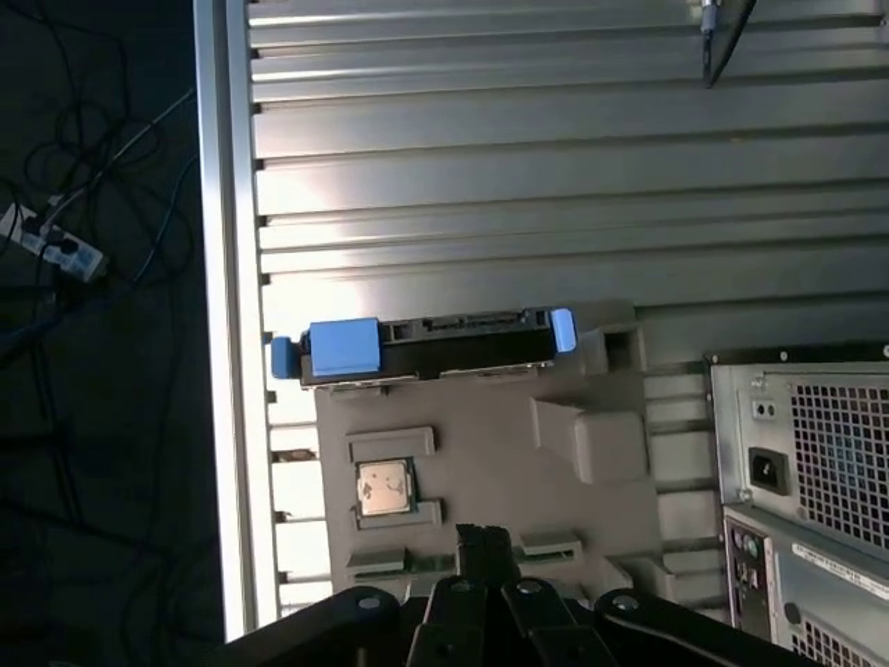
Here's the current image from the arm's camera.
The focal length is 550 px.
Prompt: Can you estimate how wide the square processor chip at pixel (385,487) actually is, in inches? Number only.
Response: 1.5

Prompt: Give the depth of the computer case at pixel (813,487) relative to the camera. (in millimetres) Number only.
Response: 290

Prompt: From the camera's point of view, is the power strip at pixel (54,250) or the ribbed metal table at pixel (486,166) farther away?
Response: power strip

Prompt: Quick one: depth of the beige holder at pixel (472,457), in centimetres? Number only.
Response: 35.8

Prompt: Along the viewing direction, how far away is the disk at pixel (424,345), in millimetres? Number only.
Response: 215

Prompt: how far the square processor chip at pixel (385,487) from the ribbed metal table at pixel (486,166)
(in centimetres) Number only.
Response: 22.4

